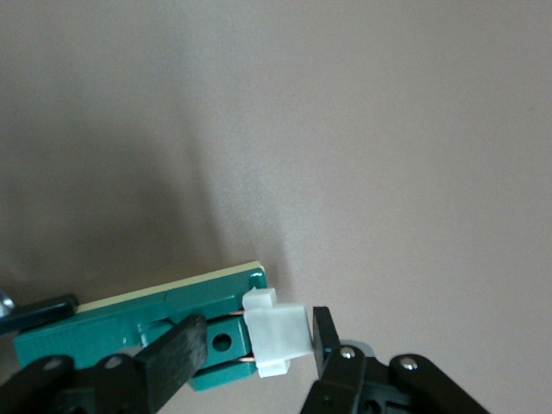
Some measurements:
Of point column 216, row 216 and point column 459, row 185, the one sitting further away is point column 459, row 185.
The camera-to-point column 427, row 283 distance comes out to 23.2 cm.
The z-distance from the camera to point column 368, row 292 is 22.2 cm.
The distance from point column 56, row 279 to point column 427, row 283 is 23.0 cm.
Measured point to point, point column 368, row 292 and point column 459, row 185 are 9.9 cm apart.
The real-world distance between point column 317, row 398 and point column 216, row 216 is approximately 12.8 cm.
